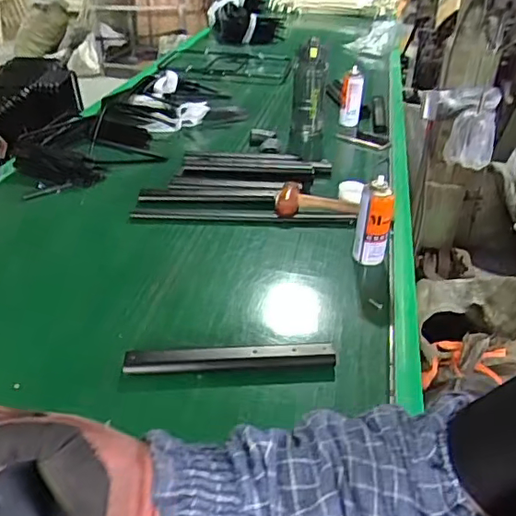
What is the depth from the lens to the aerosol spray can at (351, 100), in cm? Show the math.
Edges: (355, 64), (348, 127)
True size across the view ≈ 20.9 cm
Size in pixels = sqrt((355 - 348)^2 + (127 - 64)^2) = 63 px
Focal length ≈ 540 px
Distance from the camera = focal length * true size / size in pixels = 540 * 20.9 / 63 = 179.1 cm
